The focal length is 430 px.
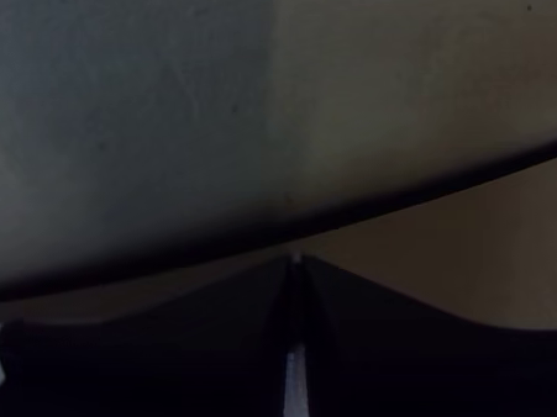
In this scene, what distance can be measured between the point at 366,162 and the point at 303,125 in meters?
0.046

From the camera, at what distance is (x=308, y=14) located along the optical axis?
0.365ft

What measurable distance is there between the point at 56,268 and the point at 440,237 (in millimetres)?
224

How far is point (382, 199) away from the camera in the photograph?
22.7cm

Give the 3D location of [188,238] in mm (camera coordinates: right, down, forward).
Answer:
(-49, 17, 230)

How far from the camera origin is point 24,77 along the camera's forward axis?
0.363 ft

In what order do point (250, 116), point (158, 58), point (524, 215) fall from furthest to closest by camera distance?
1. point (524, 215)
2. point (250, 116)
3. point (158, 58)

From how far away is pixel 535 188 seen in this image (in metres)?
0.196

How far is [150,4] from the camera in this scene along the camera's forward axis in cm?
9.9

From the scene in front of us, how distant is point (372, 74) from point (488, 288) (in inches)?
4.66

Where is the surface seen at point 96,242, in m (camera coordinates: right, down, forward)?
(-0.099, 0.020, 0.218)

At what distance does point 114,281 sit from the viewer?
22.9 centimetres

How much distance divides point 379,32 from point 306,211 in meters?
0.117

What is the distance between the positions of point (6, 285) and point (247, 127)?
0.230 m

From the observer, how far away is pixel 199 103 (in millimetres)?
138

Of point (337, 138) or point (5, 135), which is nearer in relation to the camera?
point (5, 135)

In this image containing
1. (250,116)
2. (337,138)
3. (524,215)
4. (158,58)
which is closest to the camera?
(158,58)

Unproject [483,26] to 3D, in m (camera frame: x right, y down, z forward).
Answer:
(0.070, -0.061, 0.123)

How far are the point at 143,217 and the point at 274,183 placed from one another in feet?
0.219

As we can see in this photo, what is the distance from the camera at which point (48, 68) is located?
110 millimetres

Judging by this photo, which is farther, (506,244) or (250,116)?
(506,244)

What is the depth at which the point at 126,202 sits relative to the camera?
187 millimetres
